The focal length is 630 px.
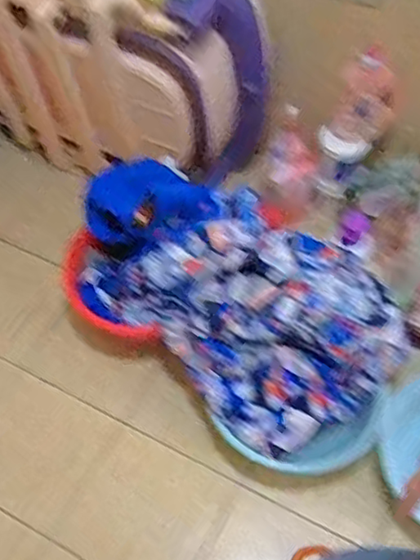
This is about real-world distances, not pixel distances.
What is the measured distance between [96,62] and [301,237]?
2.126 ft

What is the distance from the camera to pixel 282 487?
4.657 feet

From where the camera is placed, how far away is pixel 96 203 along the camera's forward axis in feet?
4.996

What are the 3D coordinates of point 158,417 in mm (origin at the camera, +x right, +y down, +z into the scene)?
(-125, 329, 1483)

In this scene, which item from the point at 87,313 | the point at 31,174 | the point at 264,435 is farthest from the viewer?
the point at 31,174

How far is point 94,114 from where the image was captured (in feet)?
5.511

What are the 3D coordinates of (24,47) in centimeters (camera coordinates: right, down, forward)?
(-47.2, -58.6, 160.2)

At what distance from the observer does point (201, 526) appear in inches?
54.24

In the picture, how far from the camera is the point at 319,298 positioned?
134.1 cm

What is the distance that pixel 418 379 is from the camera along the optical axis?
4.575 feet

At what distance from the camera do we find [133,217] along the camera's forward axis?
150.3 cm

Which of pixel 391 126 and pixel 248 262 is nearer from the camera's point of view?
pixel 248 262

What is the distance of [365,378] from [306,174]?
1.891ft

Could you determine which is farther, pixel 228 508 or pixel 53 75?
pixel 53 75

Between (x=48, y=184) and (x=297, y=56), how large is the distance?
0.820 metres

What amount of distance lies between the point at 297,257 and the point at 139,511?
66.7 centimetres

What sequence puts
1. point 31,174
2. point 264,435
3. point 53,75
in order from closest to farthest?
point 264,435 → point 53,75 → point 31,174

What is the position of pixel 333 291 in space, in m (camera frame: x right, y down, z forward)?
(0.258, 0.026, 1.340)

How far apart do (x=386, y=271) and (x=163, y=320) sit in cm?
60.0

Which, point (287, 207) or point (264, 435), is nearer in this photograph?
point (264, 435)

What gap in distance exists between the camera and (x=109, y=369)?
1.594m

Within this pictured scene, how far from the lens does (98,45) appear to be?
4.802 feet

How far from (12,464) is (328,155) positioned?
3.618 feet
